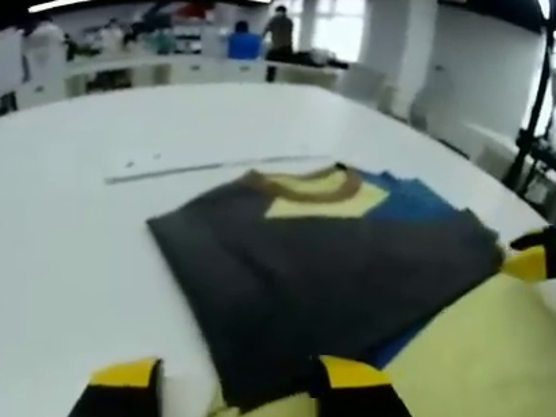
**Question:** Report the depth difference of point (x=215, y=8) with respect to point (x=18, y=95).
**Answer:** 11.9 ft

**Question:** I'd like the distance from the camera to point (x=447, y=247).
**Answer:** 0.8 ft

**Question:** Determine whether point (x=197, y=6) is positioned at a distance of less than 30 ft from the camera. Answer yes or no.
**Answer:** yes

**Question:** Would point (x=159, y=78) be farther from the viewpoint than point (x=439, y=189)? Answer yes or no.
**Answer:** yes

**Question:** How far from the camera would you say point (x=383, y=46) is?
**Answer:** 12.3 ft

